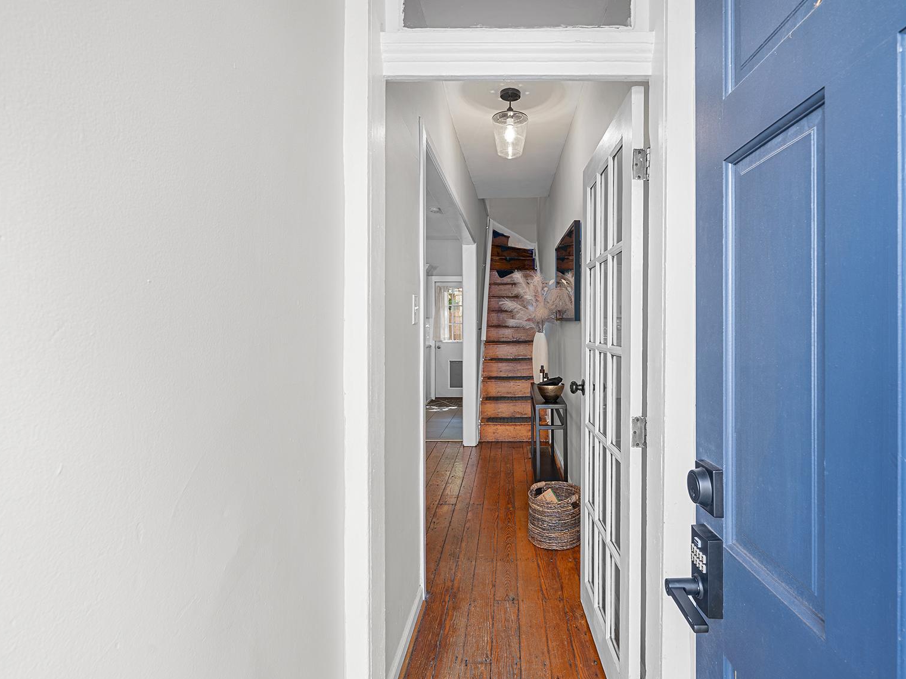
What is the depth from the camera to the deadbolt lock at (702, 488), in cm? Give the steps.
Opposite edges: (705, 460), (705, 510)
Actual span parallel to the image plane ~ 7.2 cm
Span in pixels = 510 - 460 = 50 px
Focal length ~ 470 px
Depth = focal length * actual span / span in pixels = 470 * 7.2 / 50 = 67.7 cm
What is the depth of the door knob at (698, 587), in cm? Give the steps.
Opposite edges: (695, 524), (695, 633)
Actual span parallel to the image plane ~ 14.5 cm
Span in pixels = 633 - 524 = 109 px
Depth = focal length * actual span / span in pixels = 470 * 14.5 / 109 = 62.5 cm
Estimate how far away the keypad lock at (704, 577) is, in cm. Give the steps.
Opposite edges: (695, 524), (695, 632)
Actual span parallel to the image plane ~ 14.4 cm
Span in pixels = 632 - 524 = 108 px
Depth = focal length * actual span / span in pixels = 470 * 14.4 / 108 = 62.7 cm
